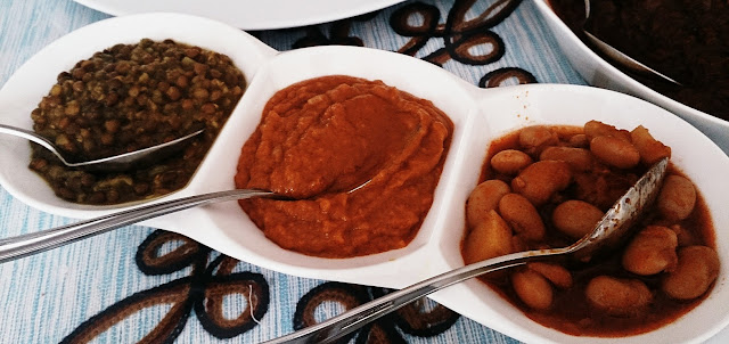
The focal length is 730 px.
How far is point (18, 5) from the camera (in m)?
0.412
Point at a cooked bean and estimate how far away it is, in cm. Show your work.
Pixel: (617, 295)
Opposite edges: (584, 291), (650, 300)
Span in pixels = √((650 - 584)² + (300 - 291)²) = 67 px
True span ≈ 2.2 cm
Depth = focal length · true span / span in pixels = 730 · 2.2 / 67 = 24.0 cm
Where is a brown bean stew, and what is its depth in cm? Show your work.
Pixel: (567, 210)
Opposite edges: (483, 175), (709, 289)
Span in pixels = √((709 - 483)² + (289 - 175)²) = 253 px
True span ≈ 9.1 cm
Depth = focal length · true span / span in pixels = 730 · 9.1 / 253 = 26.3 cm
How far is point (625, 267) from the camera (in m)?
0.253
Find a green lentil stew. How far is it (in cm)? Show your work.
Pixel: (134, 116)
Opposite edges: (30, 166), (237, 68)
Span in pixels = √((237 - 30)² + (166 - 68)²) = 229 px
True span ≈ 9.9 cm
Depth = focal length · true span / span in pixels = 730 · 9.9 / 229 = 31.6 cm
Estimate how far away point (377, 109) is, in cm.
30.8
